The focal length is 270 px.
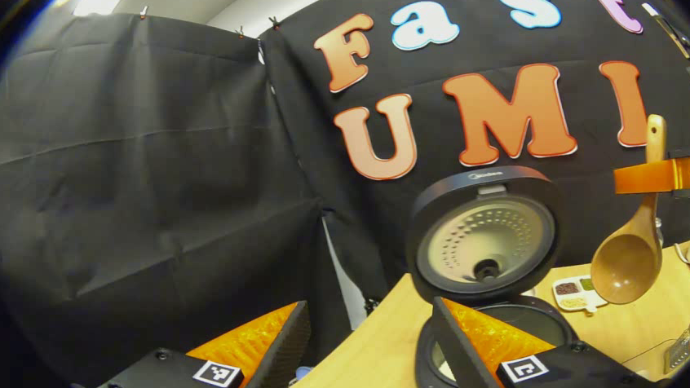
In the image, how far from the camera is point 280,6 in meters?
1.026

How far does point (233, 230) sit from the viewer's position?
2.510 feet

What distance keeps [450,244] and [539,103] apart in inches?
22.23

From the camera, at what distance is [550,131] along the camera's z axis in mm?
525

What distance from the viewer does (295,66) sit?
3.455ft

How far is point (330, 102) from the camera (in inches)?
38.23

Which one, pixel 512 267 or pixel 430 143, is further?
pixel 430 143

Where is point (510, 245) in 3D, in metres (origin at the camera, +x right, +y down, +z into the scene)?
(0.229, 0.083, 0.303)

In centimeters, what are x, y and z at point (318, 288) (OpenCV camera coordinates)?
(-12.1, 46.9, 107.2)

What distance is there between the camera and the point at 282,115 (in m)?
1.117

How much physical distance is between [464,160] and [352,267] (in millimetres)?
761

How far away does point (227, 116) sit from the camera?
85.3cm

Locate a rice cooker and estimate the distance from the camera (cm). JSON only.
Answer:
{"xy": [485, 289], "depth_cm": 34.2}

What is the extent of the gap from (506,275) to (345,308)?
1.083m

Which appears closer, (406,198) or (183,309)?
(183,309)

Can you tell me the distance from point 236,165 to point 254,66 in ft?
2.000

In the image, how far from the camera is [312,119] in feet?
3.470

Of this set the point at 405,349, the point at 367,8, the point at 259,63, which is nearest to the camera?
the point at 405,349
